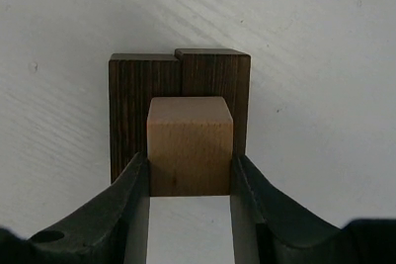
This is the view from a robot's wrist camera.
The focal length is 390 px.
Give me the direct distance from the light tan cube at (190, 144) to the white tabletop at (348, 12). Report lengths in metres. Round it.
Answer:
That's roughly 0.12 metres.
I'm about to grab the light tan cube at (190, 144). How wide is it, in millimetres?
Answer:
29 millimetres
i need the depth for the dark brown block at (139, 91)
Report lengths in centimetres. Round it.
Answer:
Looks like 16 centimetres.
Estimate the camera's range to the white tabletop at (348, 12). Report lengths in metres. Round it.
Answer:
0.20 metres or so.
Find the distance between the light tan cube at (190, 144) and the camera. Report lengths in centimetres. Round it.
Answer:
About 13 centimetres from the camera.
